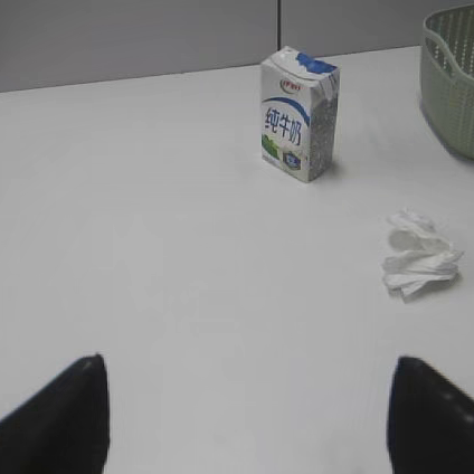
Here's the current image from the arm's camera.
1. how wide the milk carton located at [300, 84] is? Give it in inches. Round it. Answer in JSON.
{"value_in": 3}
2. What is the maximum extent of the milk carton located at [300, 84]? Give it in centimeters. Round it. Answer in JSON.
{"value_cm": 11}
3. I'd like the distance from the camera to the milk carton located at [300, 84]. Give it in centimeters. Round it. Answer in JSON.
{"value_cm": 45}
